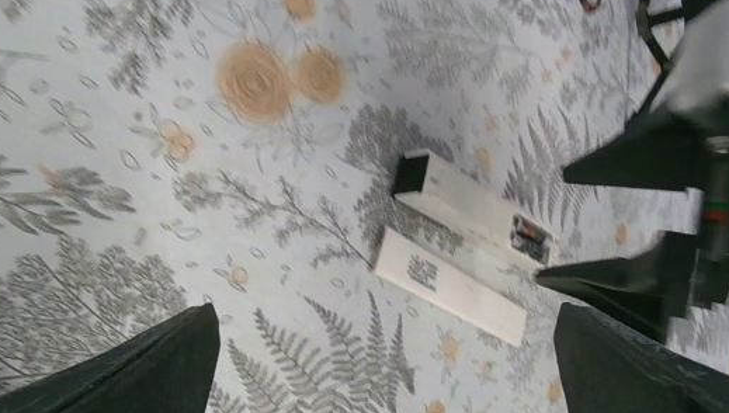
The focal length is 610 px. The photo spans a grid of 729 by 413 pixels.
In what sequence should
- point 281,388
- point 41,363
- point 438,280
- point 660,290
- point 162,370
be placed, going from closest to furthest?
1. point 162,370
2. point 41,363
3. point 660,290
4. point 281,388
5. point 438,280

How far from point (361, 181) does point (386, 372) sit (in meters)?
0.110

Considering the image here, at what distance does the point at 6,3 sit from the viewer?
0.764ft

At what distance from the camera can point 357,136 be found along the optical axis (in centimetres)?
34.1

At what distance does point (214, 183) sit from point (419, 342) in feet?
0.521

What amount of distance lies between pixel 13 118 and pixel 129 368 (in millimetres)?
169

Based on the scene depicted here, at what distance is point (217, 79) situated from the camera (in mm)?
287

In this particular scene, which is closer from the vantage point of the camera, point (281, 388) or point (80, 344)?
point (80, 344)

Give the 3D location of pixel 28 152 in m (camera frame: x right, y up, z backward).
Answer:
(-0.125, 0.020, -0.233)

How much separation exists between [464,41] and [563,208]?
0.163 m

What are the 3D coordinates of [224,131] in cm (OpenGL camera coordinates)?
(-6.5, 3.4, -28.7)

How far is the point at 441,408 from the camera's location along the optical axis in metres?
0.369

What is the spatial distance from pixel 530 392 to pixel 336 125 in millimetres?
248

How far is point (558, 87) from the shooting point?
1.603 feet

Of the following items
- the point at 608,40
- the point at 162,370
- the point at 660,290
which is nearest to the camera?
the point at 162,370

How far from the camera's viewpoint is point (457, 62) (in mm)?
404

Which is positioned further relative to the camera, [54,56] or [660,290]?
[660,290]

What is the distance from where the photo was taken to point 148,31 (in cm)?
26.7

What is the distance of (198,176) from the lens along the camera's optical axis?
27.6cm

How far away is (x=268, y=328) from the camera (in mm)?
293

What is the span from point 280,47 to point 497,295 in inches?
8.65

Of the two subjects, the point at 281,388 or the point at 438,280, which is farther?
the point at 438,280

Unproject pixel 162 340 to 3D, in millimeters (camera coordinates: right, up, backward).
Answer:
(-38, -25, -114)
